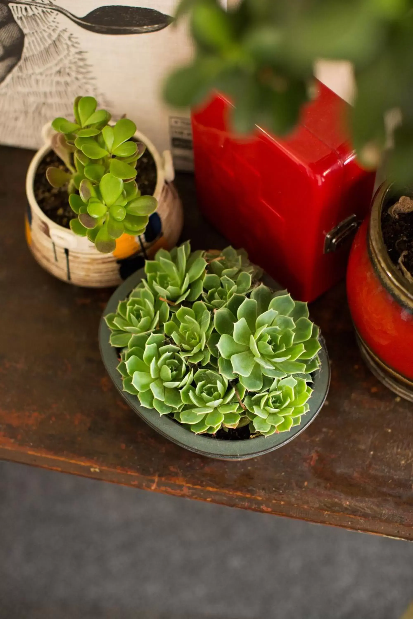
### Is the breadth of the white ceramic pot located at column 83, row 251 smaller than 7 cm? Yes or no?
no

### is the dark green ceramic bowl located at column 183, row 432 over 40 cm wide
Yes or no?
no

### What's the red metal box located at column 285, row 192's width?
12.9 cm

